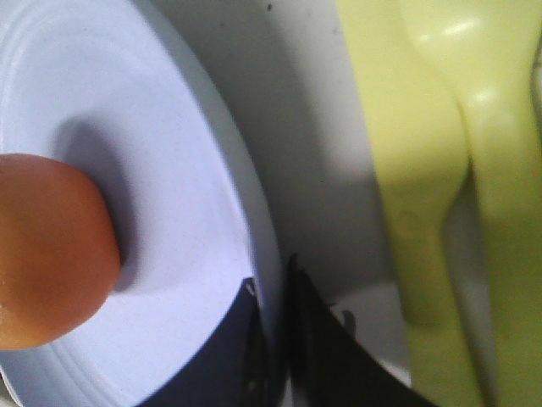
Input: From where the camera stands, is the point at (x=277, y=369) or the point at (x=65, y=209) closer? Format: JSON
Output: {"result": "point at (x=277, y=369)"}
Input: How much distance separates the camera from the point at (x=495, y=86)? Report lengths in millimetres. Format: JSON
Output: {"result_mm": 80}
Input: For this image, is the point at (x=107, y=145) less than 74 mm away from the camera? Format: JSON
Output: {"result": false}
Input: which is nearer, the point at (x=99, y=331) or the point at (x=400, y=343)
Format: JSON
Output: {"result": "point at (x=400, y=343)"}
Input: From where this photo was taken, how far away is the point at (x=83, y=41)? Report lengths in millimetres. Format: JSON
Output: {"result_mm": 147}
